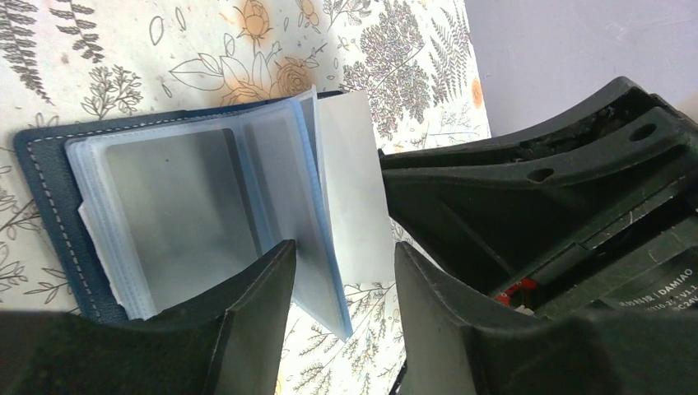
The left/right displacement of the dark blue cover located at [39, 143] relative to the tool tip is 10cm left.
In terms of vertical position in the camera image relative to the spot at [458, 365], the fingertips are further up.
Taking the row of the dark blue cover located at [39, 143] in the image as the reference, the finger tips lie below it.
